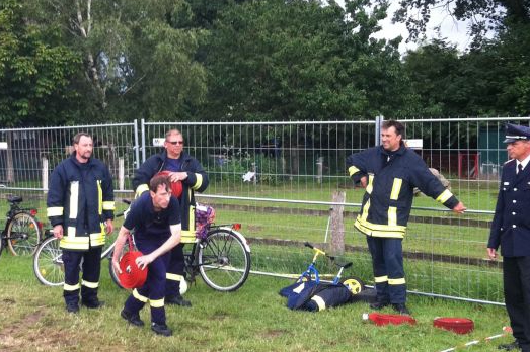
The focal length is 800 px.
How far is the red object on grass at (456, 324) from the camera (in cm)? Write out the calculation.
Edges: (432, 324), (474, 327)
True span: about 37.7 cm
Apparent span = sqrt((474 - 432)^2 + (327 - 324)^2) = 42 px
Depth = focal length * true span / apparent span = 800 * 37.7 / 42 = 718.1 cm
